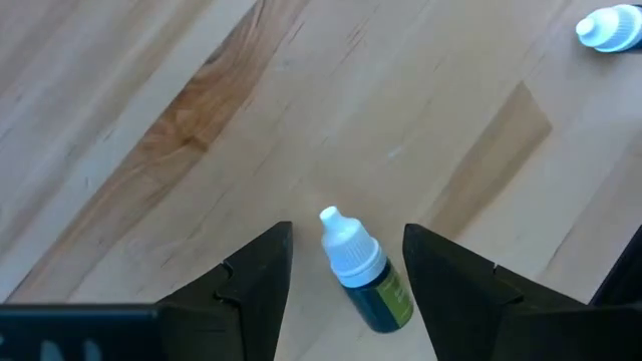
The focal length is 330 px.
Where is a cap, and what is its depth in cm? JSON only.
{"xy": [355, 254], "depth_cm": 9.7}
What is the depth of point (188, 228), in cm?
9.4
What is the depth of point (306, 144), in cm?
10.0
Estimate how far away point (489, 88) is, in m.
0.119
